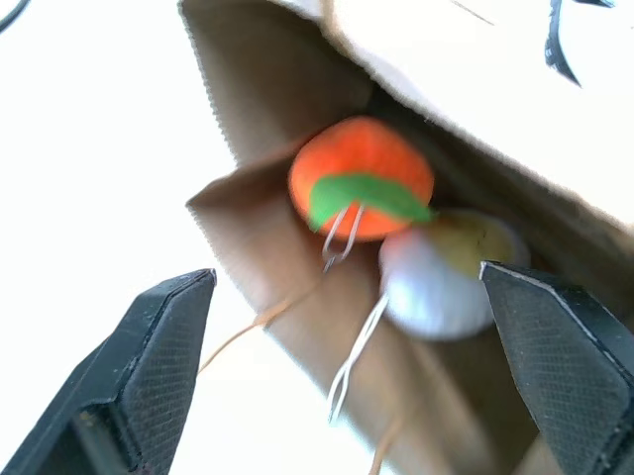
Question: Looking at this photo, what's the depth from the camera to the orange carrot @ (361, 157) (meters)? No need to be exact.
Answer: 0.18

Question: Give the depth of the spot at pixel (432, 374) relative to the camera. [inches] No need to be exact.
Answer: 7

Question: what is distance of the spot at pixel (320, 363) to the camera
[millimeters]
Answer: 176

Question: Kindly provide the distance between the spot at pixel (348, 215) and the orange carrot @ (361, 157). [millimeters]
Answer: 27

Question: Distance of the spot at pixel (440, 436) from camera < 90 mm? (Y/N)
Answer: N

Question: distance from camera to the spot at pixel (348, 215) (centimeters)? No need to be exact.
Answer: 17

